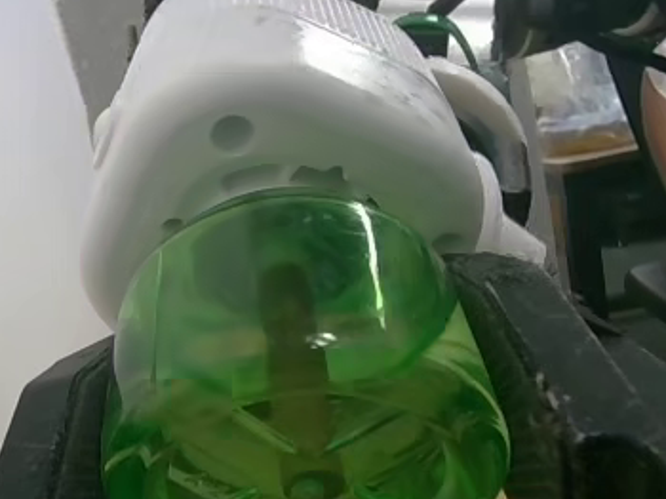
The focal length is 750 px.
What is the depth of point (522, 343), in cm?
7.6
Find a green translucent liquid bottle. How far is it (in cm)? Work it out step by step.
Pixel: (305, 431)
Opposite edges: (103, 459), (468, 331)
Size in the image = √((468 − 103)² + (459 − 331)²) = 387 px
Actual size ≈ 4.1 cm
Depth = focal length × actual size ÷ size in the image = 750 × 4.1 ÷ 387 = 7.9 cm
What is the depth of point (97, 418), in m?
0.084
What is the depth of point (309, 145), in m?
0.096
